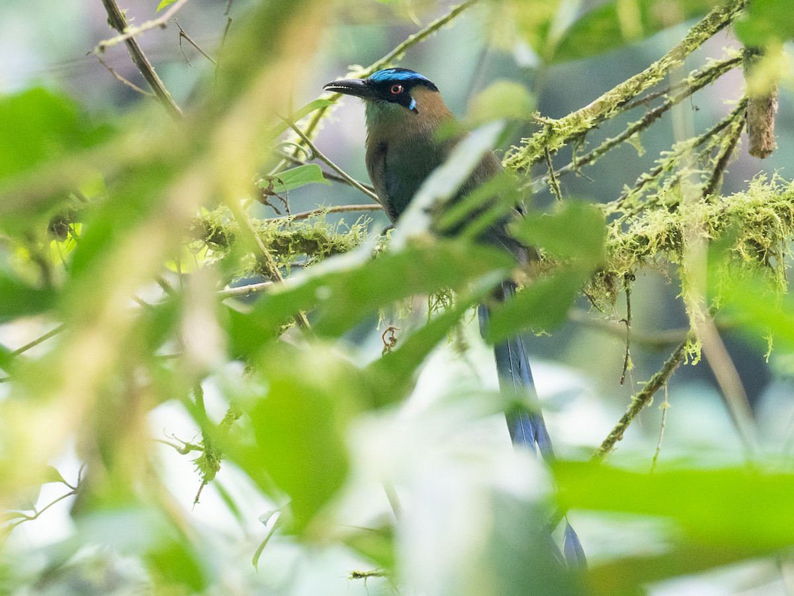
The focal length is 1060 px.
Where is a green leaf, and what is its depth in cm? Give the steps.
Position in the image: (362, 287)
Opposite edges: (229, 328), (507, 254)
Size in the image = sqrt((507 - 229)^2 + (328 - 254)^2) = 288 px
Actual size: about 20.0 cm
Depth = focal length * actual size / size in the image = 1060 * 20.0 / 288 = 73.6 cm
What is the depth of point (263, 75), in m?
0.730
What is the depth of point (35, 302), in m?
0.735
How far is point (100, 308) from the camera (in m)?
0.706
